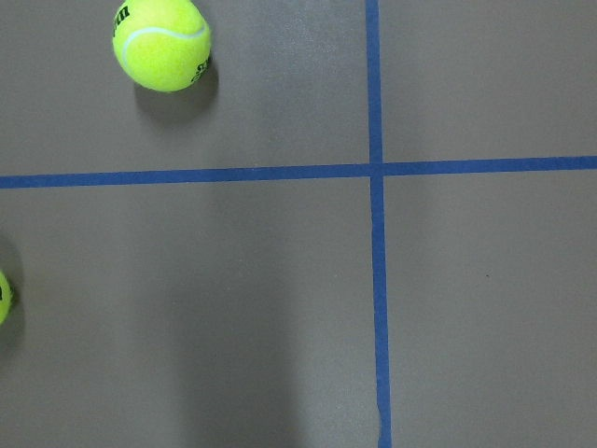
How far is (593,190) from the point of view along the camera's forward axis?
329 mm

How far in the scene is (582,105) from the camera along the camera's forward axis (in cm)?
33.2

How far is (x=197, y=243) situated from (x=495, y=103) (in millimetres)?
258

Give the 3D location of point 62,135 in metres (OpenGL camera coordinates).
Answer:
(-0.192, 0.070, -0.348)

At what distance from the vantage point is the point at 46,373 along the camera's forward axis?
0.343 m

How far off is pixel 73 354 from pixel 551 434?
1.238 ft

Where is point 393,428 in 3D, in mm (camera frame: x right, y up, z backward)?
(73, -159, -331)

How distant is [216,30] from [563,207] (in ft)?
1.002

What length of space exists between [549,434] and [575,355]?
0.063 metres

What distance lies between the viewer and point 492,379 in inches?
12.93

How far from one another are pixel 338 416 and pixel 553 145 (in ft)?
0.880

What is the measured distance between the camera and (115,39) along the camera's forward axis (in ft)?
0.960

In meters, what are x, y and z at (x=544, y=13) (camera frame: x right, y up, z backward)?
(0.192, 0.163, -0.335)

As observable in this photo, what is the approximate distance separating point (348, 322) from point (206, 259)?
0.399ft

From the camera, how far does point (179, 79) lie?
307 mm

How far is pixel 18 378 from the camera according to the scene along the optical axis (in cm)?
34.4

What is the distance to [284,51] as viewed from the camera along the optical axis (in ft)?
1.124

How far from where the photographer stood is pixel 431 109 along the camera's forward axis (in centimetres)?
33.6
